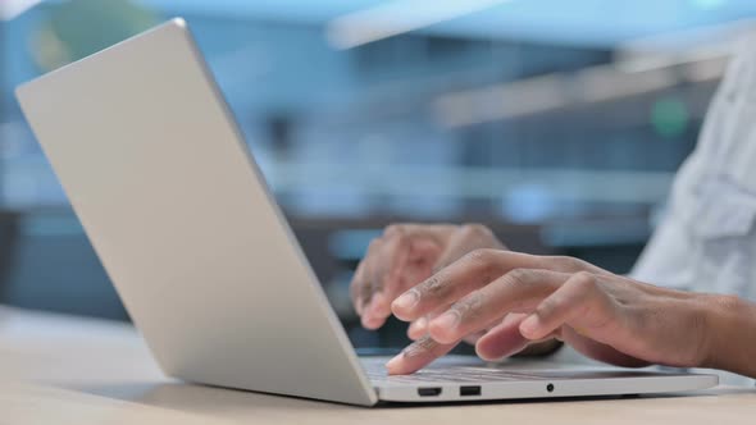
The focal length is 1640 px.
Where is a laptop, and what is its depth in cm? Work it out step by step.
Location: (232, 240)
Opposite edges: (17, 91), (698, 388)
Size in pixels = √((698 − 17)² + (388 − 91)²) = 743 px
Real size ≈ 39.0 cm
Distance from the camera = focal length × real size ÷ size in pixels = 1640 × 39.0 ÷ 743 = 86.1 cm
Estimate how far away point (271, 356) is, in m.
0.873
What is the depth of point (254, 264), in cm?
82.4
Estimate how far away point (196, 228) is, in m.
0.850
